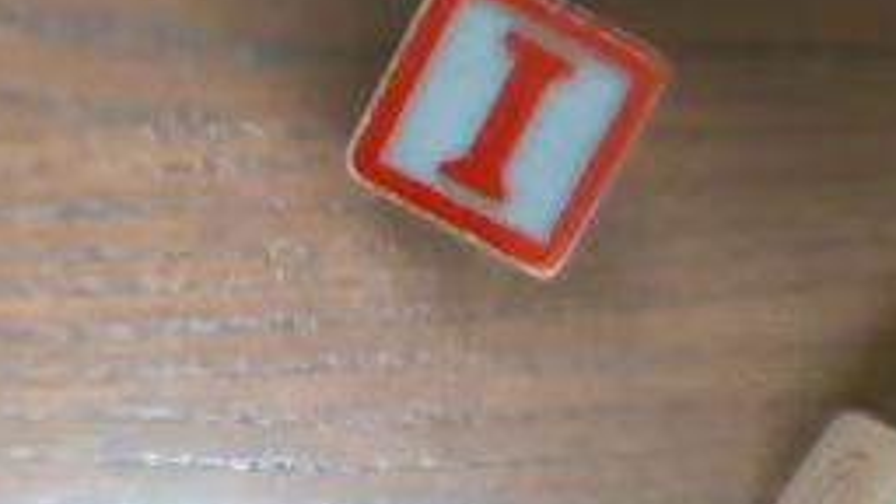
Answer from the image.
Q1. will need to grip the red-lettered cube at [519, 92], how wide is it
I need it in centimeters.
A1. Roughly 2.9 cm.

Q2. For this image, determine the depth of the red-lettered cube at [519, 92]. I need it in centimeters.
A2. It's roughly 13.5 cm from the lens.

